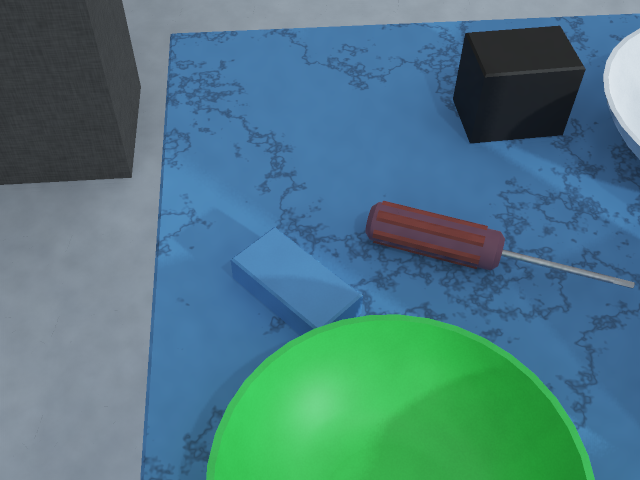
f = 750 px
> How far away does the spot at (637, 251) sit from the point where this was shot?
40.2cm
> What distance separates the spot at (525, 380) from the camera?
30.7cm
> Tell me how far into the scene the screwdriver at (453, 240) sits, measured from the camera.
38.1cm
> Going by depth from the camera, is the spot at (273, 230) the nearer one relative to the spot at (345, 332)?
nope
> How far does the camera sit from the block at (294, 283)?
36.4cm
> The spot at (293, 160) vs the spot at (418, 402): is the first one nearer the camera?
nope
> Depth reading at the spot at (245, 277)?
37.4cm
